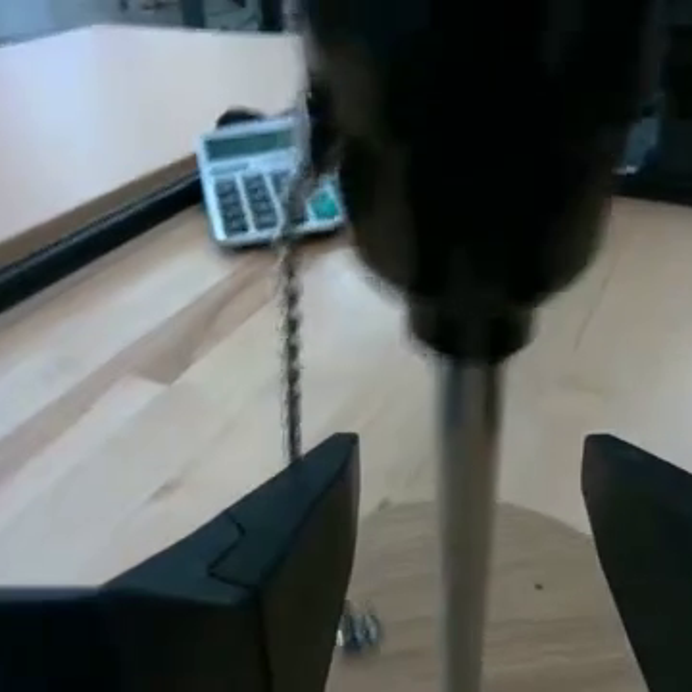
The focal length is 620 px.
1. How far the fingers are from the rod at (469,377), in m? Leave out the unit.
0.029
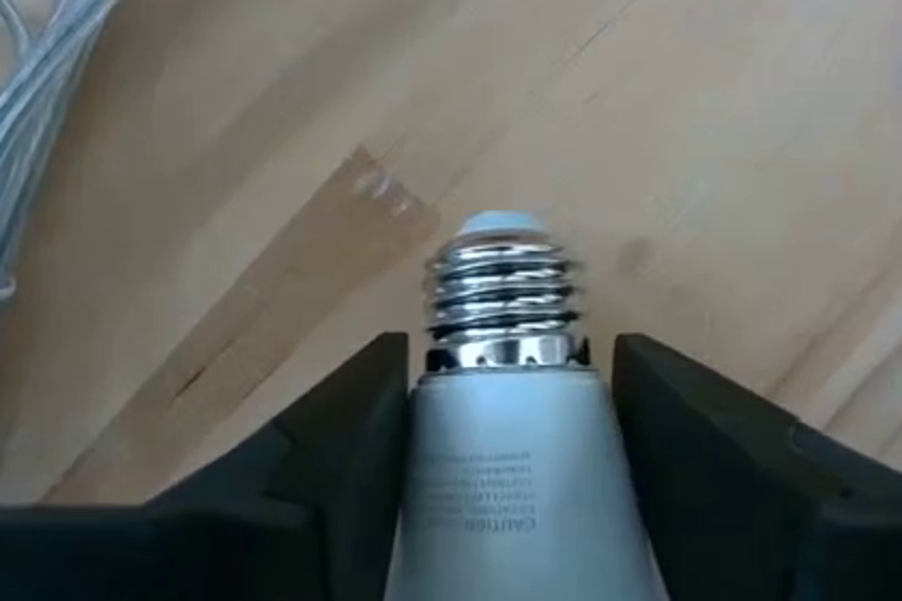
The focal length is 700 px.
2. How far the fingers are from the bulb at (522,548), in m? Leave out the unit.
0.033
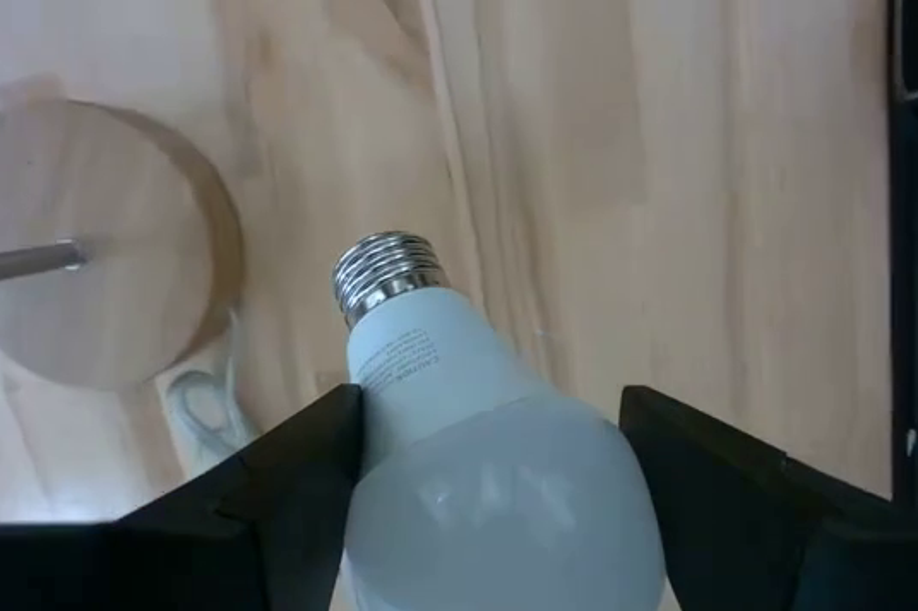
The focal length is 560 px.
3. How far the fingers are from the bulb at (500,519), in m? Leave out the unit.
0.028
